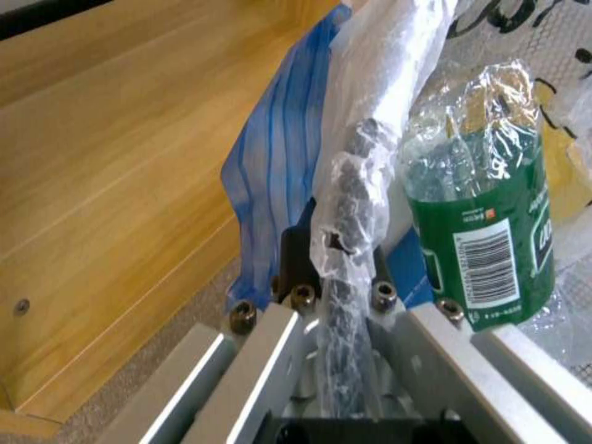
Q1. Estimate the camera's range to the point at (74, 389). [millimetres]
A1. 315 millimetres

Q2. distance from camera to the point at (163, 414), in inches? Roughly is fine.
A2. 3 inches

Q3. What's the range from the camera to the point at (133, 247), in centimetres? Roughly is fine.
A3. 35 centimetres

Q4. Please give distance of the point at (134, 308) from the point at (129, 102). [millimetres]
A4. 238 millimetres

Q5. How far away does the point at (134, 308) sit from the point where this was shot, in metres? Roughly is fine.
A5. 0.33 metres

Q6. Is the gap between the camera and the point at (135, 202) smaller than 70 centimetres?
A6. yep

